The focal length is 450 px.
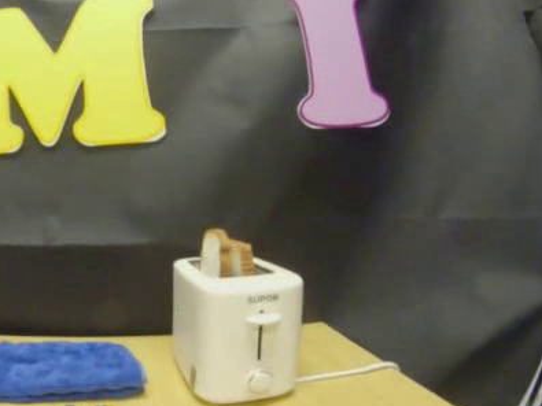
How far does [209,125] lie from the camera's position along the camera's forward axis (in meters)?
0.642

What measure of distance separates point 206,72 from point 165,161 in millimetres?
170

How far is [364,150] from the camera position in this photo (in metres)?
0.660

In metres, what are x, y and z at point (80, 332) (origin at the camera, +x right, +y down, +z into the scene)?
(-0.286, 0.234, 0.614)

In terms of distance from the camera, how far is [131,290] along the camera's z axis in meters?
0.625

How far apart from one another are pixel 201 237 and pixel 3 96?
1.361 feet

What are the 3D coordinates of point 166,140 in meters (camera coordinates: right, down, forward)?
(-0.151, -0.105, 0.635)

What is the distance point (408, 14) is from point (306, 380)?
63.4 centimetres

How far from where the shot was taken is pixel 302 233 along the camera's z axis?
2.206ft

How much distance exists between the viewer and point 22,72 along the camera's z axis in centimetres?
60.7

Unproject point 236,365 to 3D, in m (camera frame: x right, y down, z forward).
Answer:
(-0.025, 0.189, 0.433)

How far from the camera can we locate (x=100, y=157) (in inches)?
24.42

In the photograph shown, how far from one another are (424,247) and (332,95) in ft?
0.964

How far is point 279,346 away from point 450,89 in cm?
51.8

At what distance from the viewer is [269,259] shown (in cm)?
67.0

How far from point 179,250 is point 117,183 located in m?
0.146

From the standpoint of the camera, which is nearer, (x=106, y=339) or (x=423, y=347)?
(x=106, y=339)

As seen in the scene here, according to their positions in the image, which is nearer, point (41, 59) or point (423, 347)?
point (41, 59)

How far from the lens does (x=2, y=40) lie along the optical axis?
0.604m

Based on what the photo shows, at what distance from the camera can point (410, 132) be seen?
0.663 m
